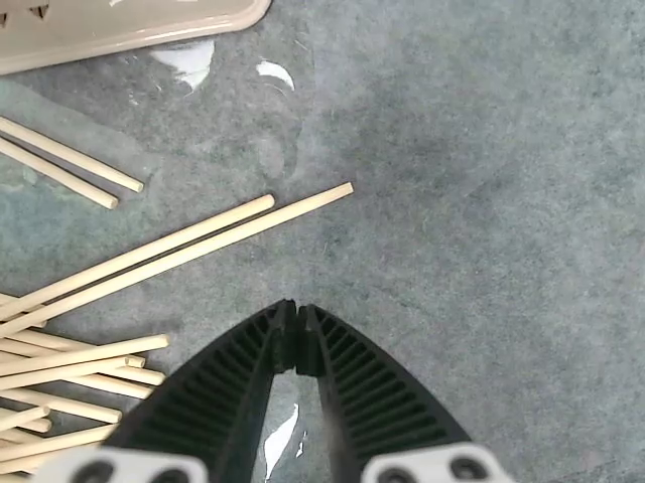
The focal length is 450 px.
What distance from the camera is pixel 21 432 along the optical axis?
20.2 centimetres

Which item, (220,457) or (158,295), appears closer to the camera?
(220,457)

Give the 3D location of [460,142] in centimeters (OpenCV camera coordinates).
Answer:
(5.5, -4.3, 19.6)

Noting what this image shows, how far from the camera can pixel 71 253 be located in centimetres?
20.4

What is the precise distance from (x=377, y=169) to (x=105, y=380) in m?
0.151

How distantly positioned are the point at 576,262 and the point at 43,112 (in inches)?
9.58

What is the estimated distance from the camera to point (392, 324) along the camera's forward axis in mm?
199

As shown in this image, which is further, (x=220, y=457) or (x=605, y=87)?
(x=605, y=87)

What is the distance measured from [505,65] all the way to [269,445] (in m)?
0.194

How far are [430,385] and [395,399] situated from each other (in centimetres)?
11.4

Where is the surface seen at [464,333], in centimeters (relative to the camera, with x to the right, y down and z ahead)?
(5.7, 4.0, 19.7)

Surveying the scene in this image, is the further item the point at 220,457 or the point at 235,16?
the point at 235,16

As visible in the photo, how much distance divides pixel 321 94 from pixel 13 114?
140mm

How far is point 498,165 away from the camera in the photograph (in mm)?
196

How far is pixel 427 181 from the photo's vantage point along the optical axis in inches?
7.77

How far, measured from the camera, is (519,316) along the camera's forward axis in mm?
196

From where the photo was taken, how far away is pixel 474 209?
19.7cm

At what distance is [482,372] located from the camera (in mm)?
197

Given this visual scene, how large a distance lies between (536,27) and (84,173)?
8.15 inches

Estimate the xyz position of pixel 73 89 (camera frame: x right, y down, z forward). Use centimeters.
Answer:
(-11.6, -6.8, 20.3)

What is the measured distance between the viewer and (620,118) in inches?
7.61
